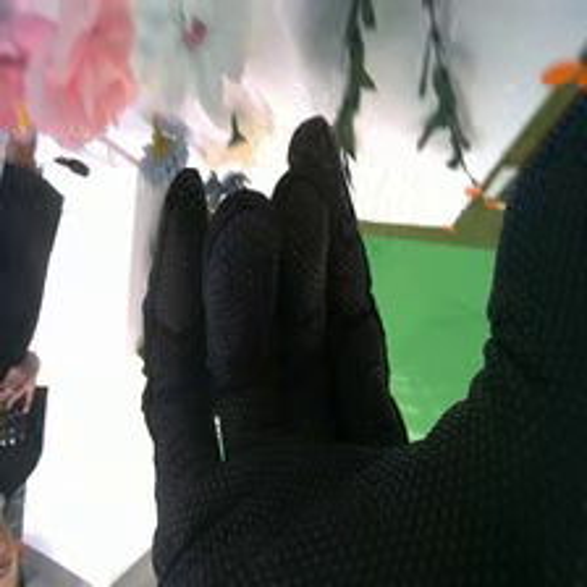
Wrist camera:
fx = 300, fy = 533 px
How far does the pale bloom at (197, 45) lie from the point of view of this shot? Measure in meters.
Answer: In this image, the depth of the pale bloom at (197, 45) is roughly 0.121 m.
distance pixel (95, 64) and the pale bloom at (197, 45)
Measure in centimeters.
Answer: distance from pixel (95, 64) to the pale bloom at (197, 45) is roughly 4.2 cm
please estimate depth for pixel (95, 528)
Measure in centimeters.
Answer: Seen from the camera, pixel (95, 528) lies at a depth of 279.0 cm.
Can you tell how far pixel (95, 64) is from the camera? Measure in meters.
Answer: In camera coordinates, pixel (95, 64) has a depth of 0.121 m.
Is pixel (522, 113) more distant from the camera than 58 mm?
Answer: yep
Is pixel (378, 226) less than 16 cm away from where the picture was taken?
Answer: nope
